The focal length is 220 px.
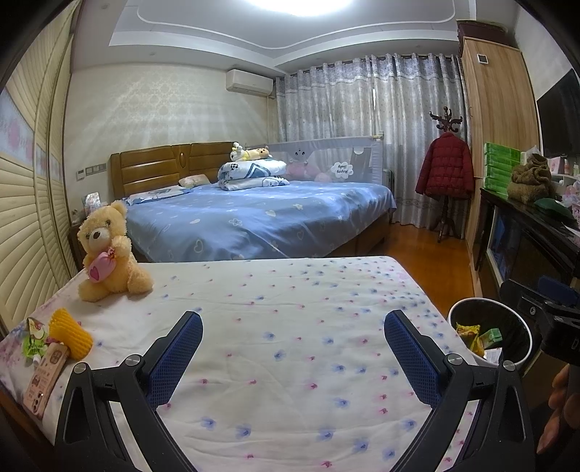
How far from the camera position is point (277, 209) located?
2.762ft

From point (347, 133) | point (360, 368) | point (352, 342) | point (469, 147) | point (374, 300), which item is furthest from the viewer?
point (347, 133)

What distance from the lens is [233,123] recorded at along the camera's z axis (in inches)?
104.71

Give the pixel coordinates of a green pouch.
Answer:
(33, 340)

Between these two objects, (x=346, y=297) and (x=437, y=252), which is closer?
(x=346, y=297)

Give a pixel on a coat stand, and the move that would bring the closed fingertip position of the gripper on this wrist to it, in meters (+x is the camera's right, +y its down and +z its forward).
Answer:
(446,124), offset (1.583, -1.319, 1.529)

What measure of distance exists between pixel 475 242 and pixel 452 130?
4.178ft

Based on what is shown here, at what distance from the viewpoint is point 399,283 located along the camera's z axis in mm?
410

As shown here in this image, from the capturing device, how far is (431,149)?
72.37 inches

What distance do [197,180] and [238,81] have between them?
5.069 ft

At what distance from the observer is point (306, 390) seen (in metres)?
0.217

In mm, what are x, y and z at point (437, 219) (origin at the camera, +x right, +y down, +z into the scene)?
(1649, -342, 2187)

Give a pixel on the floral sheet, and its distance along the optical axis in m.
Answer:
(290, 327), 0.322 m

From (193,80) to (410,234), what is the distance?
3144mm

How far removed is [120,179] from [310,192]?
1.859 metres

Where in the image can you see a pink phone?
(45,379)

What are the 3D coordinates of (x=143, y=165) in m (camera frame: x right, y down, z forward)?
(-1.543, -0.862, 1.837)

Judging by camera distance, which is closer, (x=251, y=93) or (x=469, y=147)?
(x=469, y=147)

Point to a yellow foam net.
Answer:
[70, 333]

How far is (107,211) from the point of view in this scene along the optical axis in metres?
0.378

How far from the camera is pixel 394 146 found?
225.3cm

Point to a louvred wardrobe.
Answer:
(29, 217)

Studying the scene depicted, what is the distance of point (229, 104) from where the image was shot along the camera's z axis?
2.518 meters
